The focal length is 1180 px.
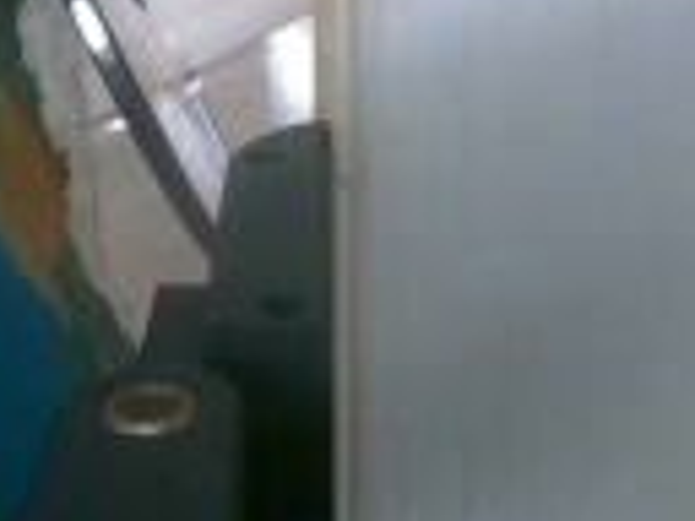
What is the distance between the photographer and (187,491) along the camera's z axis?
0.069m

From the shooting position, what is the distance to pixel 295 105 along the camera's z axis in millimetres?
269

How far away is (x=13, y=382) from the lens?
0.188m

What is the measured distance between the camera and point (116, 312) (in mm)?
264

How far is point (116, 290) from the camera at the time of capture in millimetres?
265

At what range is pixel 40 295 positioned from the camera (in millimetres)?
218
